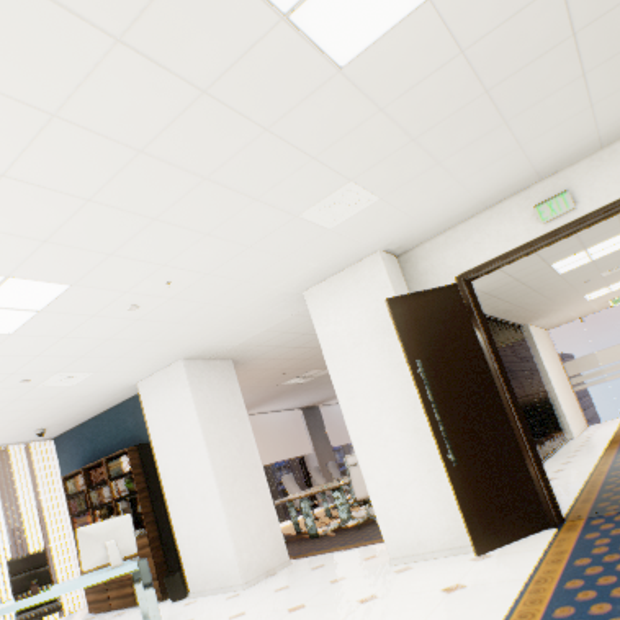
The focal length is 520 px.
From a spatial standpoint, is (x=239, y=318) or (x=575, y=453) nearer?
(x=239, y=318)

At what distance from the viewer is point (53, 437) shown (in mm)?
8908

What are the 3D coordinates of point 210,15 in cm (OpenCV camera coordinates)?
(-42, -119, 230)

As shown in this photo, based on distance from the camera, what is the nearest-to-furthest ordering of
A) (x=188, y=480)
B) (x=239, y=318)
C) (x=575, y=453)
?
(x=239, y=318), (x=188, y=480), (x=575, y=453)

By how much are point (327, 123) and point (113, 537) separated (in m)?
4.68

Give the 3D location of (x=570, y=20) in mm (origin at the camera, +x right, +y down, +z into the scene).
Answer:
(1389, -1527, 3119)

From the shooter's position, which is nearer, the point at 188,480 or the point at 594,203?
the point at 594,203

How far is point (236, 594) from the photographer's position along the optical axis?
227 inches

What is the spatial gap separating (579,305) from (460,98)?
11.3 meters

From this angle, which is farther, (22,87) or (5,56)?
(22,87)

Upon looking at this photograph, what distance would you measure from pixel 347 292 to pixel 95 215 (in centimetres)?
290

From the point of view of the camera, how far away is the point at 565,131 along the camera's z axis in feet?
14.2

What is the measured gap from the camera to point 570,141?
4.52 metres

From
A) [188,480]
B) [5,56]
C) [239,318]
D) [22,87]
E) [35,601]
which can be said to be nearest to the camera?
[5,56]

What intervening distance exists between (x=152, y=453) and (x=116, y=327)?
319 centimetres

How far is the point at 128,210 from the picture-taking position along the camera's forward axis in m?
3.35

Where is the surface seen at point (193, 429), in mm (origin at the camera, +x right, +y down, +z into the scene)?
(-1519, 1575, 6602)

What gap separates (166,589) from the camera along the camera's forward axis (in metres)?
6.73

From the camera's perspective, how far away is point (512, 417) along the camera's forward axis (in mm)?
4933

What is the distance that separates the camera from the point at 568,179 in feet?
16.2

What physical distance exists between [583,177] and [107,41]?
13.6ft

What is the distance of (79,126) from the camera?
2.59 m

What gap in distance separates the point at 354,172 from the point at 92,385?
15.3ft
